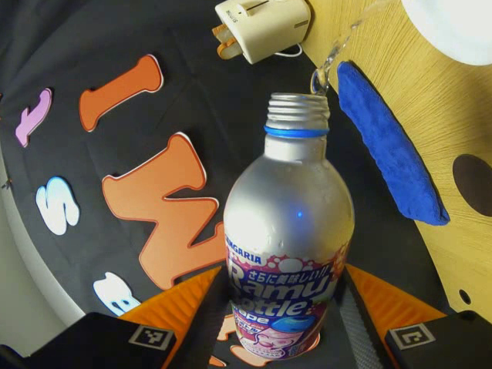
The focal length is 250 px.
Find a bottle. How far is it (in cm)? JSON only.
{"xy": [289, 202], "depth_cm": 8.9}
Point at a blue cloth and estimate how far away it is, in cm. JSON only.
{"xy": [361, 102], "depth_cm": 38.0}
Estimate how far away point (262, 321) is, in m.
0.10
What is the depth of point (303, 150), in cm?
9.5
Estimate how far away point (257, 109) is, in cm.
55.3
